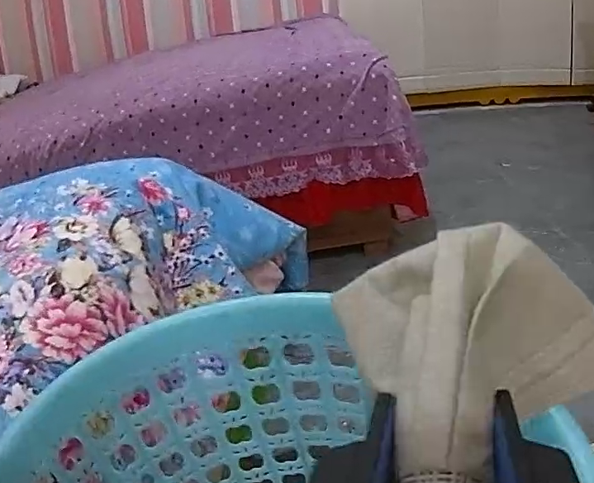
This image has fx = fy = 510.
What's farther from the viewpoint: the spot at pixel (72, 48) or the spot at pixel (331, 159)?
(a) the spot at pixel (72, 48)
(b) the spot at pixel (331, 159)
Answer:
a
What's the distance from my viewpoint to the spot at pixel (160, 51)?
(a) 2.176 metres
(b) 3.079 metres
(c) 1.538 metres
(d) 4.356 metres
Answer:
a
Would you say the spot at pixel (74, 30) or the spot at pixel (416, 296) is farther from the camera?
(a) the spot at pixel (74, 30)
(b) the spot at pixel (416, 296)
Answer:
a
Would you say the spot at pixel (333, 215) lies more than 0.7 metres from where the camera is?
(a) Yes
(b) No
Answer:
a
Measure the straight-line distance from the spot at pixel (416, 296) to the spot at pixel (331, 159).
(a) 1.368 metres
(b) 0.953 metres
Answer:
b
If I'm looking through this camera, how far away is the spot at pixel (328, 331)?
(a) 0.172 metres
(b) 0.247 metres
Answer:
b
